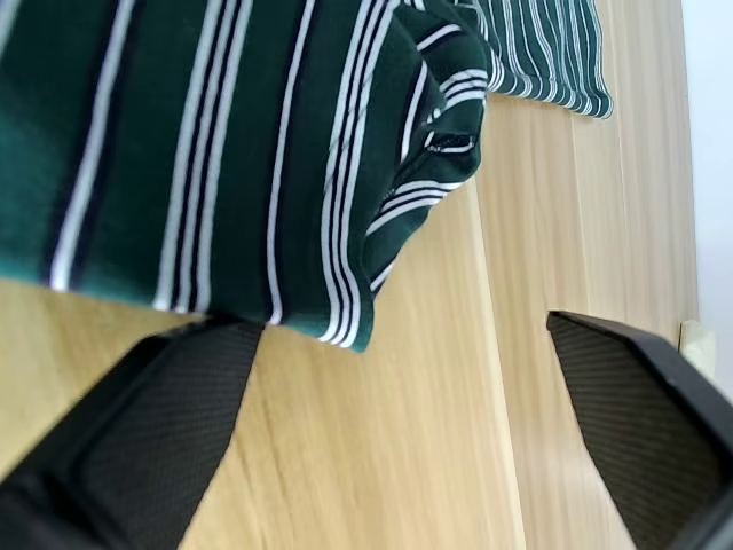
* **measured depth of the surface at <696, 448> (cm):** 5.4
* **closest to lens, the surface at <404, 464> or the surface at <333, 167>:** surface at <333, 167>
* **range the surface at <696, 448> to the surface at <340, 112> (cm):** 11.9
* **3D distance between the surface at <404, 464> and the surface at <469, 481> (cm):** 5.5
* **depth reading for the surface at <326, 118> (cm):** 11.1
